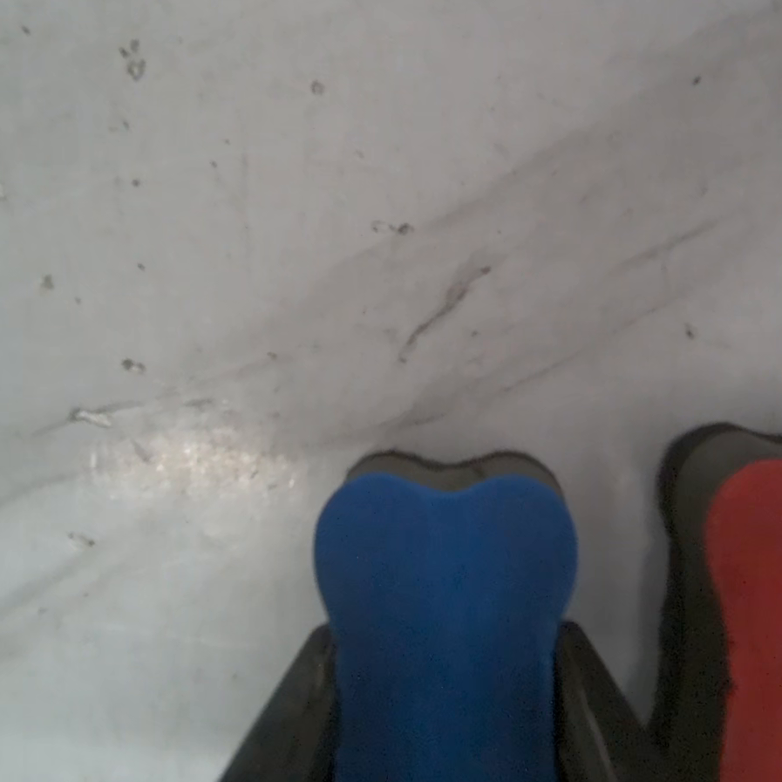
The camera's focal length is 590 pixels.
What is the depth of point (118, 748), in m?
0.107
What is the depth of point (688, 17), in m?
0.086
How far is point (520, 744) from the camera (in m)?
0.076
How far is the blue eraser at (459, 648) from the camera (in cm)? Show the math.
Physical size ≈ 2.9 cm
Endpoints: (335, 648), (554, 648)
Size in pixels = 554 - 335 = 219 px
Distance = focal length · physical size / size in pixels = 590 · 2.9 / 219 = 7.8 cm
